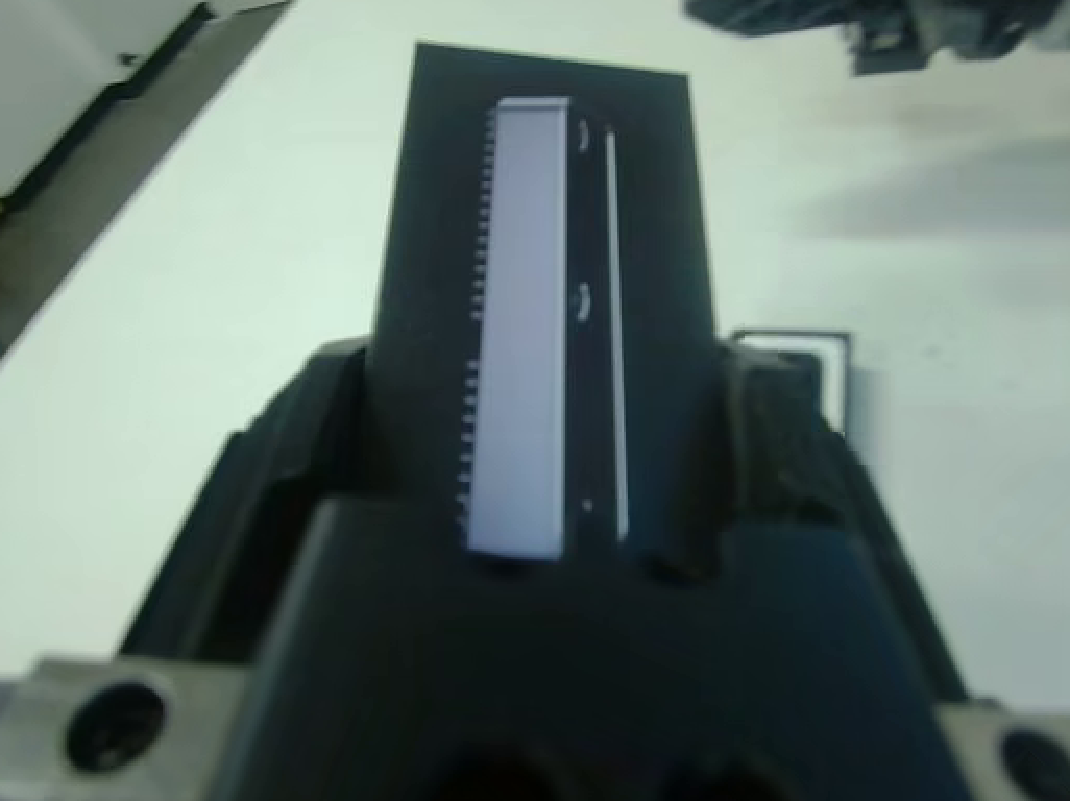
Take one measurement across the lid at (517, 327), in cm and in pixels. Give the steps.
Real size ≈ 1.3 cm
Edges: (480, 327), (566, 329)
Size in pixels = √((566 - 480)² + (329 - 327)²) = 86 px
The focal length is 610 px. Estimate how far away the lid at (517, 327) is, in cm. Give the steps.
Depth = focal length · real size / size in pixels = 610 · 1.3 / 86 = 9.2 cm
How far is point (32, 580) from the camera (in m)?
0.335
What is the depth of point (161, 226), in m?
0.488
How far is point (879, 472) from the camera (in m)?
0.243
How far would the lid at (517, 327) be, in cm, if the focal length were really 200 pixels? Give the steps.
Depth = focal length · real size / size in pixels = 200 · 1.3 / 86 = 3.0 cm
